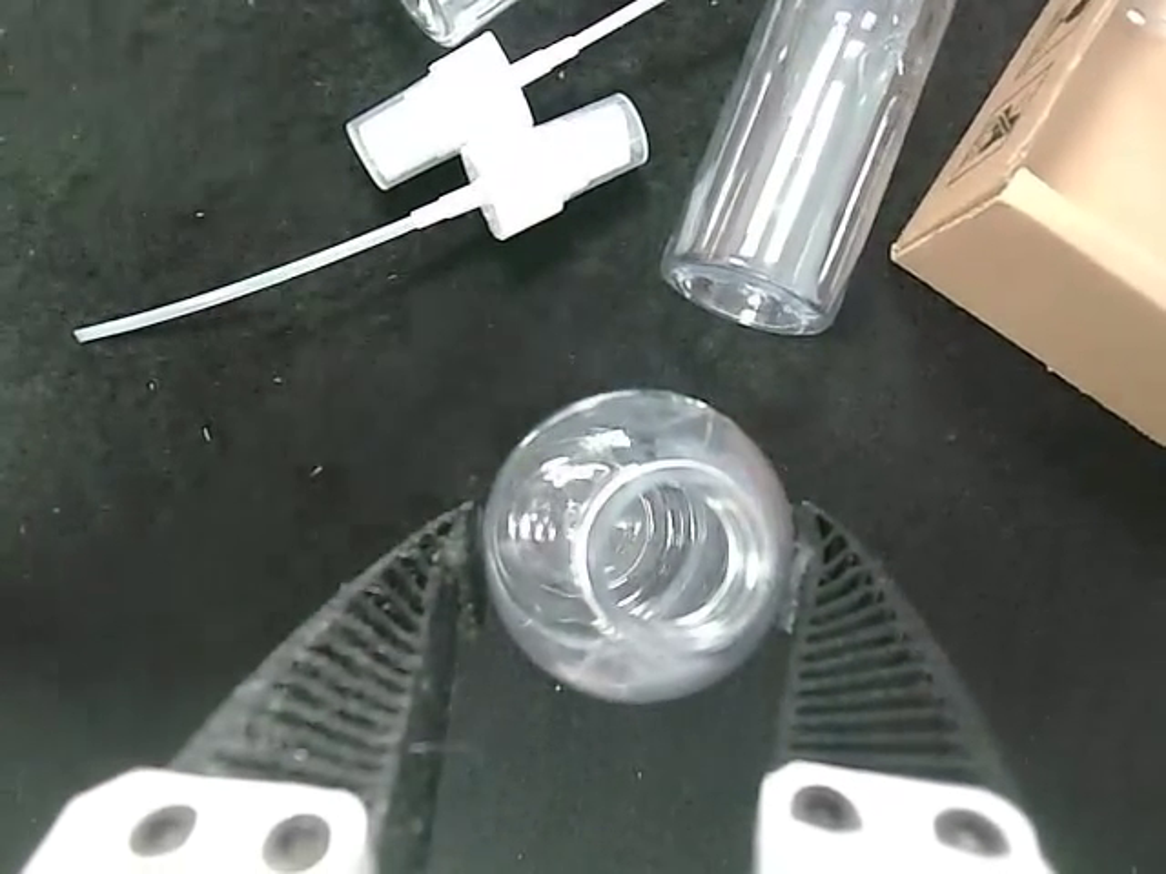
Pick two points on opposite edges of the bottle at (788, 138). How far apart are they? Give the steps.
Actual size ≈ 4.4 cm
Edge pixels: (722, 112), (889, 178)
Apparent size = √((889 - 722)² + (178 - 112)²) = 180 px
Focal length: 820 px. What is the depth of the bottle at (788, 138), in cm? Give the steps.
Depth = focal length × actual size / apparent size = 820 × 4.4 / 180 = 20.0 cm
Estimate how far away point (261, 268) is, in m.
0.207
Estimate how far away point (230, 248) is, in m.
0.207
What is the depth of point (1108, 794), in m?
0.210
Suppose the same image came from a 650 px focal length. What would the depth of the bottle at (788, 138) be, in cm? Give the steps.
Depth = focal length × actual size / apparent size = 650 × 4.4 / 180 = 15.9 cm
